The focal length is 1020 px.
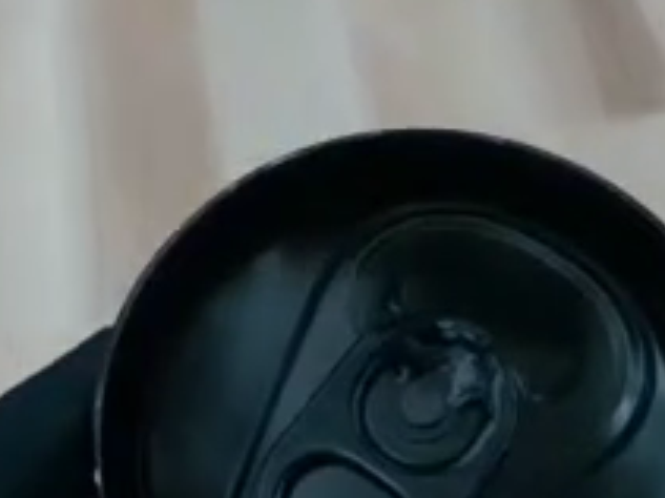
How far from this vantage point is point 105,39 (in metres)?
0.313

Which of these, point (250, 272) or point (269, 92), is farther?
point (269, 92)

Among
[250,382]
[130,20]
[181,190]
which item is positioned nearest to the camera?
[250,382]

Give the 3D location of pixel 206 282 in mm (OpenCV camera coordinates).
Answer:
(-12, 3, 98)

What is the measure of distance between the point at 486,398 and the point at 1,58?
257 mm

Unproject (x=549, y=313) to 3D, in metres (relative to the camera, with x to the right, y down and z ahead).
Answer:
(0.020, 0.006, 0.096)

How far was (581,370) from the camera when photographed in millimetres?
94

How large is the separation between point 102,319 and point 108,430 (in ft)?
0.602

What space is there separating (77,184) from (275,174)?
199 millimetres

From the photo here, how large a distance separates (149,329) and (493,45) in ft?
0.767

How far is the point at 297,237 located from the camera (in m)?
0.100

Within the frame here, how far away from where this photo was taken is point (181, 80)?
11.99 inches

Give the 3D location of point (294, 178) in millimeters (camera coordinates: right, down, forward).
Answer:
(-4, -7, 100)

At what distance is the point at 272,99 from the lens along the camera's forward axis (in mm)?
300

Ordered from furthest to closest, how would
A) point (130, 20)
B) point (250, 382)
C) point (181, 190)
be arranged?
point (130, 20) > point (181, 190) > point (250, 382)

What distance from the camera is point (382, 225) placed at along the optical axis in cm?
10.0

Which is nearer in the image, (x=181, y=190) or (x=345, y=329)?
(x=345, y=329)

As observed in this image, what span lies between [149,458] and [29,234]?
0.654 feet

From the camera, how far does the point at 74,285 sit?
0.886 ft

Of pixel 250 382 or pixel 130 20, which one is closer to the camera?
pixel 250 382

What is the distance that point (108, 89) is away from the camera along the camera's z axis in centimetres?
30.3

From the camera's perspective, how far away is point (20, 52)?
31.2cm

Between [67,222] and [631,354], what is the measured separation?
0.695 feet
